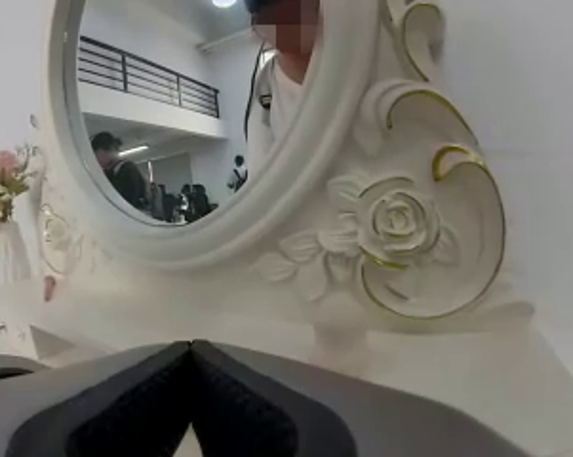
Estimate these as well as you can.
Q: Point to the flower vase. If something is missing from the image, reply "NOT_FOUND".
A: x=2, y=193
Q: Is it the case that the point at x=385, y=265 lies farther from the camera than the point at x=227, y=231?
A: no
